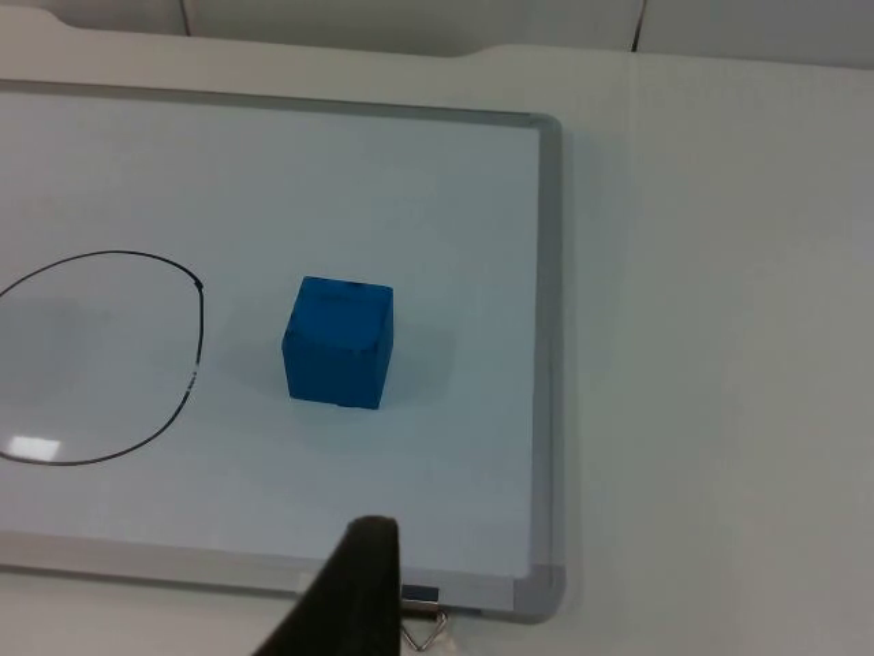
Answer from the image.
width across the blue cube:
0.059 m
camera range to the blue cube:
0.417 m
